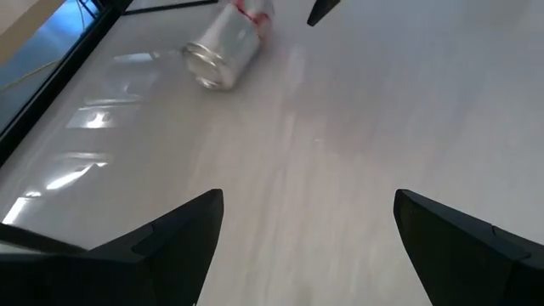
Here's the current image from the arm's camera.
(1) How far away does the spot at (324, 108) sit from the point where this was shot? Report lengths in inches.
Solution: 11.0 in
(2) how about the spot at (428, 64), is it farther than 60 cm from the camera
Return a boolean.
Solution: false
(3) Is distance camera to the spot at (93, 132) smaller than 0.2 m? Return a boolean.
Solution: false
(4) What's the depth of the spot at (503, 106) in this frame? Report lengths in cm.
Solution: 23.5 cm
